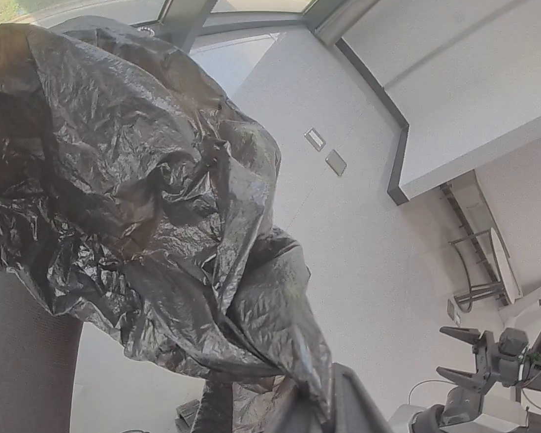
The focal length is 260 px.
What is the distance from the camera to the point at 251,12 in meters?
1.33

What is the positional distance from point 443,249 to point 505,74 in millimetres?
1614

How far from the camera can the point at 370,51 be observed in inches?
80.56

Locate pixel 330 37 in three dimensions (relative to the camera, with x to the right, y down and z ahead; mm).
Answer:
(439, -1530, 1880)

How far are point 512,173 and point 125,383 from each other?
3083mm

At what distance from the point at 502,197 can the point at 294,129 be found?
2371 mm

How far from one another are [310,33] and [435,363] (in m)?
2.65

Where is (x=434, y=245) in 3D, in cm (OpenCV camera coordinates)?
(128.3, 21.8, 173.3)

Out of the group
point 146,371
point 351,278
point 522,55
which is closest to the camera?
point 146,371

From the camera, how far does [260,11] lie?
139.8 centimetres

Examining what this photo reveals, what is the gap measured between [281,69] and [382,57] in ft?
4.34

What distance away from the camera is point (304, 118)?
4.276 feet

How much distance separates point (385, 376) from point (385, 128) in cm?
191.9

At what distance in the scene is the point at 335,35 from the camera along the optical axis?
1.86 meters

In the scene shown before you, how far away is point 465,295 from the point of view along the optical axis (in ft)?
5.43

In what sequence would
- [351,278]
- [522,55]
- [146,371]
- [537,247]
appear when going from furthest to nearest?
[537,247] → [522,55] → [351,278] → [146,371]

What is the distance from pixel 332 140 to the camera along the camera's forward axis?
1383mm

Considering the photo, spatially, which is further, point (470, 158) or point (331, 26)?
point (331, 26)

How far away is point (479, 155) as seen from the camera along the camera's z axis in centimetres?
110.1

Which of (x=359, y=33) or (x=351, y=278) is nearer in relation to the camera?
(x=351, y=278)

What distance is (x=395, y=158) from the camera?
1867mm

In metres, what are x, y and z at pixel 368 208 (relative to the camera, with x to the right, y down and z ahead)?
(0.535, -0.048, 1.334)

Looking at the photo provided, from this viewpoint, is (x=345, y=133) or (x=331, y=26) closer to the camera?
(x=345, y=133)
